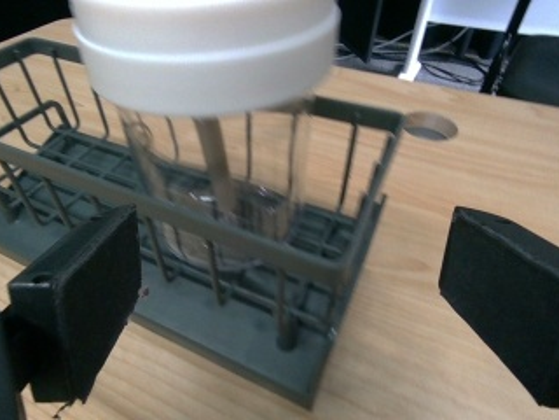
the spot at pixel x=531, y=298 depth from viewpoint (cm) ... 7.1
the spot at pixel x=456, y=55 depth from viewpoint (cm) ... 201.1
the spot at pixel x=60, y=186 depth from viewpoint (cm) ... 23.6
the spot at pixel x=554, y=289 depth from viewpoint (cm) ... 6.7
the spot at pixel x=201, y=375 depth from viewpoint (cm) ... 18.4
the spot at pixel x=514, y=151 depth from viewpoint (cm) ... 32.7
